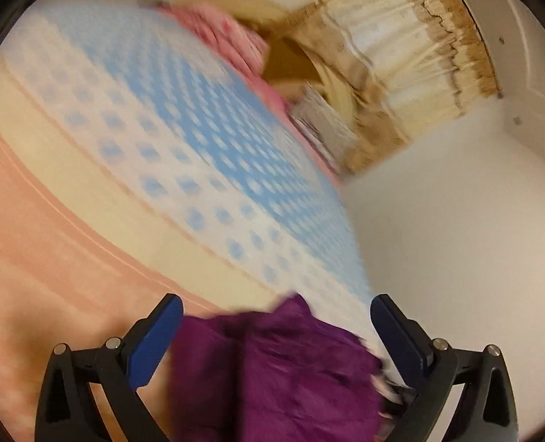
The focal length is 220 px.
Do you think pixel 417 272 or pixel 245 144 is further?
pixel 417 272

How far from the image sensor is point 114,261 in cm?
15.6

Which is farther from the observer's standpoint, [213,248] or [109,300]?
[213,248]

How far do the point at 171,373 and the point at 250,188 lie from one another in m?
0.336

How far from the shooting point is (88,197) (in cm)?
15.7

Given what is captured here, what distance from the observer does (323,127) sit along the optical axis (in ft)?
4.437

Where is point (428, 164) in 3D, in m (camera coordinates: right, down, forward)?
(1.452, -0.553, 1.688)

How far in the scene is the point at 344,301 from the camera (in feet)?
1.740

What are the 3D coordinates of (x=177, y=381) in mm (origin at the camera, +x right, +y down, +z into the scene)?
(-82, 134, 142)

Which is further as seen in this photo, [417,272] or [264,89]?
[417,272]

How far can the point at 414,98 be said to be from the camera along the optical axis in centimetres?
134.4

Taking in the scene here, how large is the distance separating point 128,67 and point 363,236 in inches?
84.74

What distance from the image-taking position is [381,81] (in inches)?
49.04

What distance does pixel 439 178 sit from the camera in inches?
65.80

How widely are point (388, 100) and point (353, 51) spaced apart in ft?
1.621

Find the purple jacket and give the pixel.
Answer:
(274, 380)

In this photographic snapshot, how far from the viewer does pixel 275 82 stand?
1344mm

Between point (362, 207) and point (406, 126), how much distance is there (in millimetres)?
924
